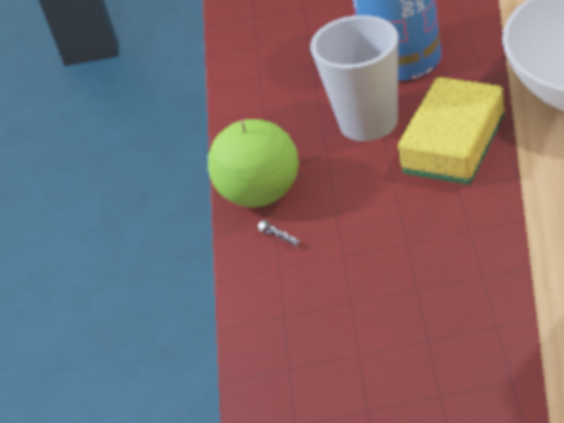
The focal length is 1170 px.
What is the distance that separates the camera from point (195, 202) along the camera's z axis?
2245 mm

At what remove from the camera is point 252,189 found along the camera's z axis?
0.860m

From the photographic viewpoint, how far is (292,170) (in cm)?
87.2

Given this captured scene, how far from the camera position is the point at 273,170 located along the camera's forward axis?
857 mm

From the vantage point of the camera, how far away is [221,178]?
0.865 meters

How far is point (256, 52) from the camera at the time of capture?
3.418 feet

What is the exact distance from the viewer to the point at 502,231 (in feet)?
2.714

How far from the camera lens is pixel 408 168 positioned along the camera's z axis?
88.5 centimetres
